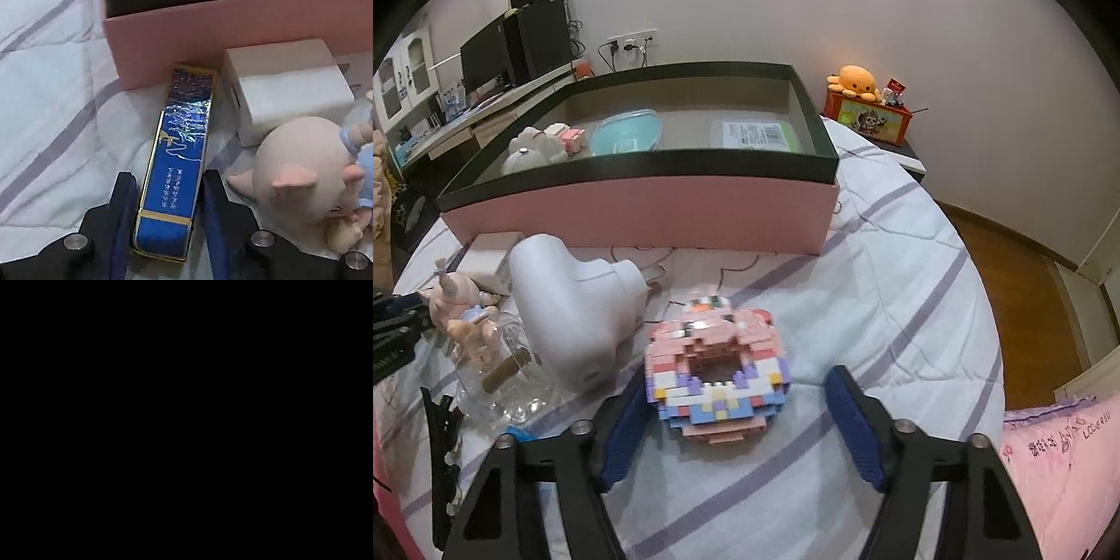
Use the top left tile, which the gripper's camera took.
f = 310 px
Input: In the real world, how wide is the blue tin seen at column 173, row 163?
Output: 2.0 centimeters
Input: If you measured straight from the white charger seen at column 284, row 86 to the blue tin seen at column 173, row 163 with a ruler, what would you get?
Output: 5.3 centimeters
